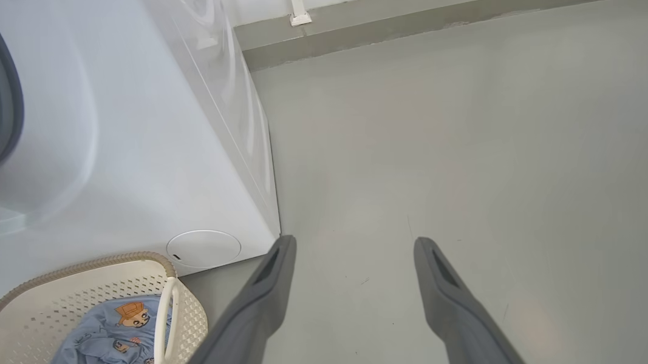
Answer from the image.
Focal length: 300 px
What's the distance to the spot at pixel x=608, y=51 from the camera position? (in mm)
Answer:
Somewhere near 773 millimeters.
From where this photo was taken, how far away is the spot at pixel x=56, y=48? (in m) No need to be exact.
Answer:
Estimated at 0.26 meters.
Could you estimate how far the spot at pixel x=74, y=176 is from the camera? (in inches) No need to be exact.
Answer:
Estimated at 14 inches.
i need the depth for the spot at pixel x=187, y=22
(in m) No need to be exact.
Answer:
The camera is 0.33 meters from the spot at pixel x=187, y=22.
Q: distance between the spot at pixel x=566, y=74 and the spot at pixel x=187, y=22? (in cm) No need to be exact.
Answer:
approx 88 centimeters
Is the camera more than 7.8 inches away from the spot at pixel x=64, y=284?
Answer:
yes
